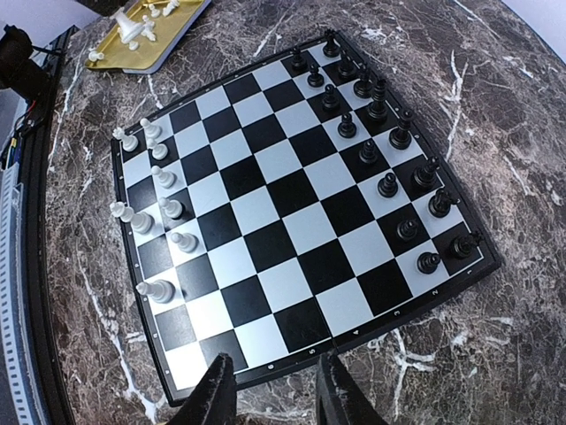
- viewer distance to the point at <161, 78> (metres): 0.339
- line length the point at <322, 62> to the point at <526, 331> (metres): 0.308
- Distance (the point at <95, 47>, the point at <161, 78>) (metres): 0.231
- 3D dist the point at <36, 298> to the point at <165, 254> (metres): 0.211
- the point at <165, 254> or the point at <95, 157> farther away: point at <95, 157>
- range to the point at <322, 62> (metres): 0.274
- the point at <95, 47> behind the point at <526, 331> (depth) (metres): 0.245
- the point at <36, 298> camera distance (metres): 0.278
